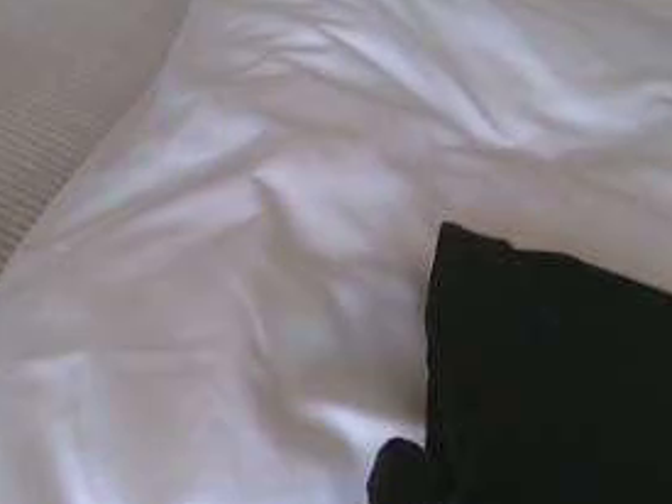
How far is the point at (28, 355) from me, looking through this camera?
1. 31cm
2. 61cm
1
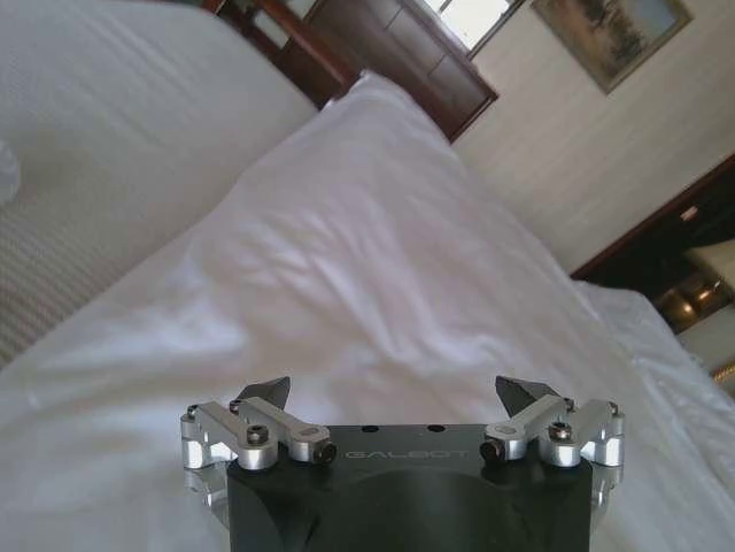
How far is the white duvet @ (346, 265) from me, looking through this camera?
1. 65cm
2. 14cm
3. 39cm
4. 23cm
3
